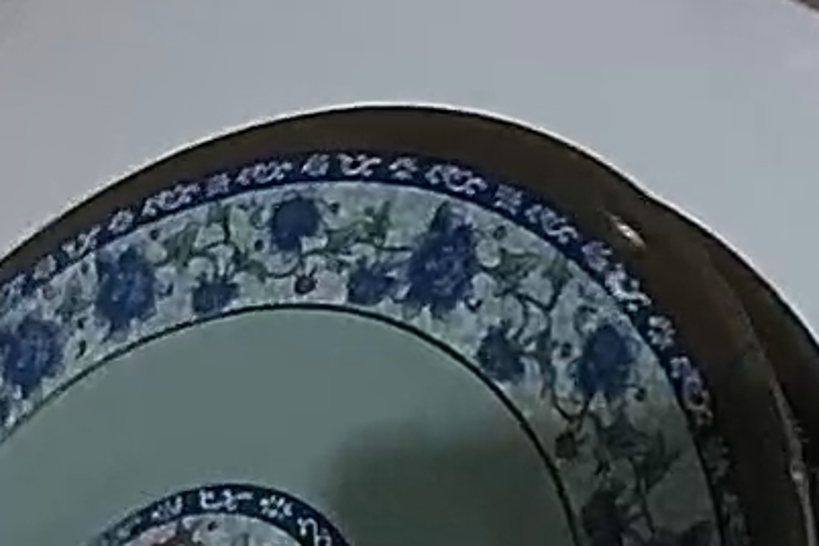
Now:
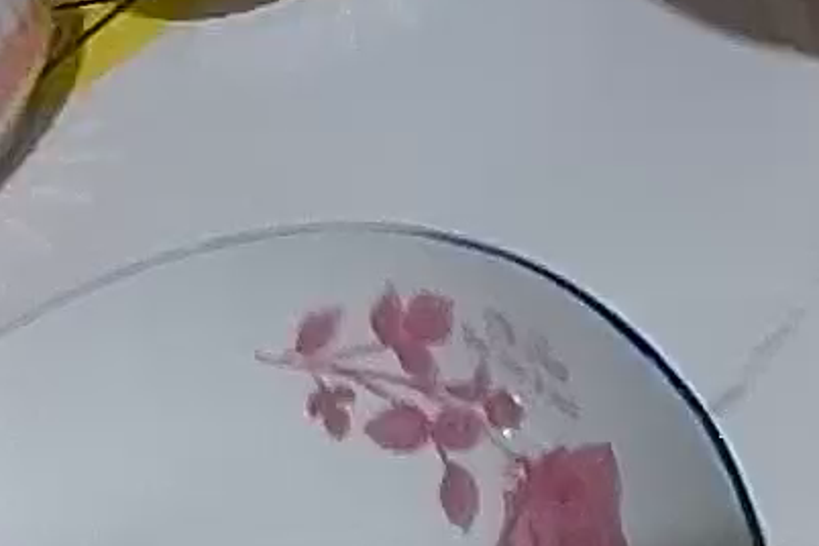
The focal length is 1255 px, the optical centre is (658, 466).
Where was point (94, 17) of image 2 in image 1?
out of view
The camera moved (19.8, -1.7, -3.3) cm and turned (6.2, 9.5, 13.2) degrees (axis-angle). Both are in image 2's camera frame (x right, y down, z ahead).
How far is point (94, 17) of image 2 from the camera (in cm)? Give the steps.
In image 1: out of view, so can't triangulate
Depth: about 29.3 cm
